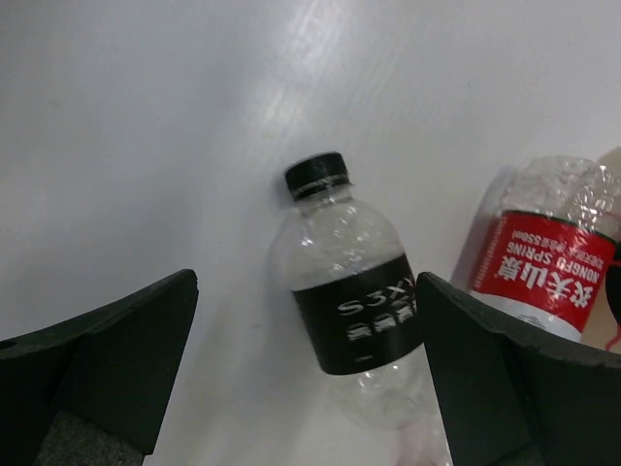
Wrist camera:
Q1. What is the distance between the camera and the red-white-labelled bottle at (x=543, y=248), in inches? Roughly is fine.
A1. 8 inches

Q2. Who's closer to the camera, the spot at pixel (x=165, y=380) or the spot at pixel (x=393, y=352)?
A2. the spot at pixel (x=165, y=380)

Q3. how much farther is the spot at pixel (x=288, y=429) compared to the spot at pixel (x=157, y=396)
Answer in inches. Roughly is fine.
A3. 5 inches

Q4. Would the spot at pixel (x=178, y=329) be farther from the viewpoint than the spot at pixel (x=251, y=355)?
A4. no

